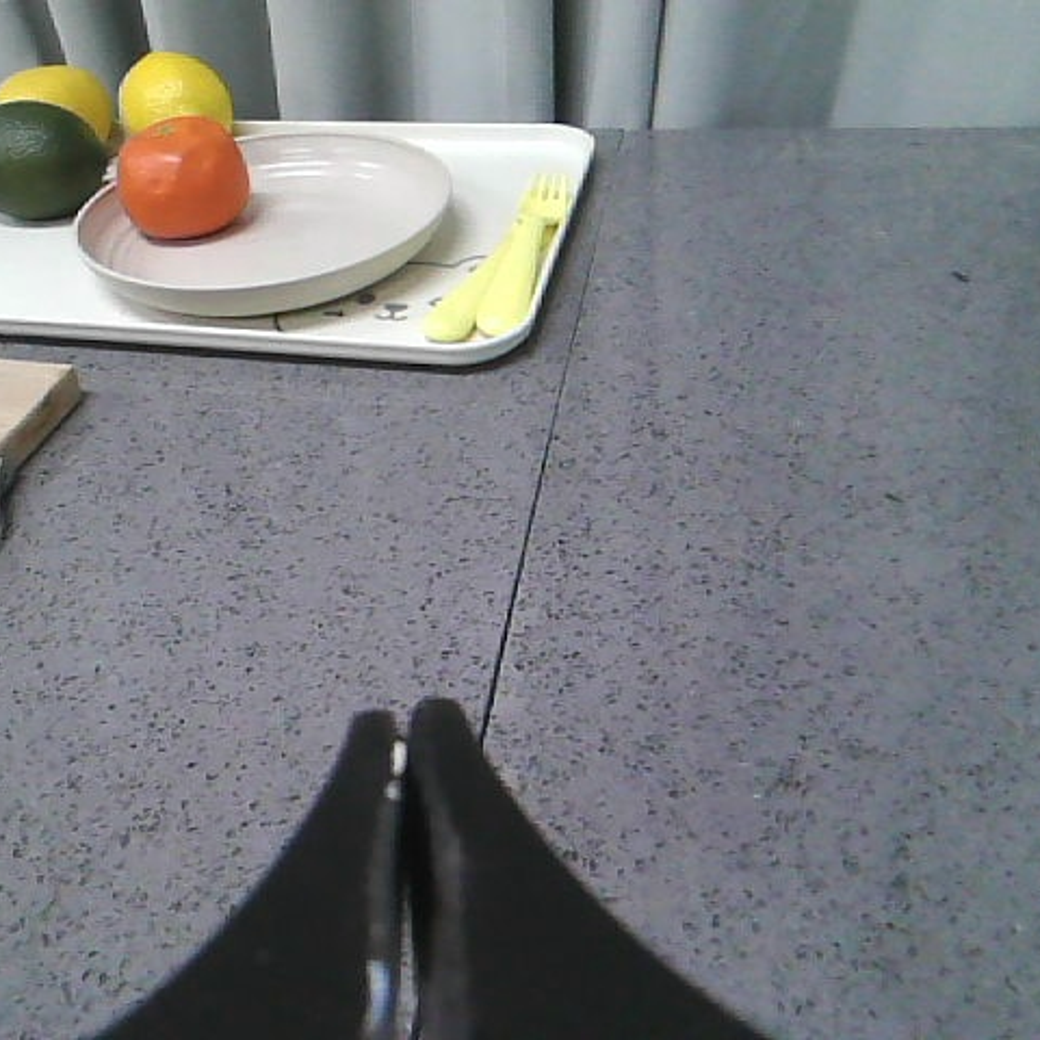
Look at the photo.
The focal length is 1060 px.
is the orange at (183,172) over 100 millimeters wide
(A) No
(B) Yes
A
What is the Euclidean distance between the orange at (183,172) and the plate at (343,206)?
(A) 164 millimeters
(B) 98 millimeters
B
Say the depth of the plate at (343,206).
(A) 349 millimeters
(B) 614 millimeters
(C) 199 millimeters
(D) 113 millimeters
B
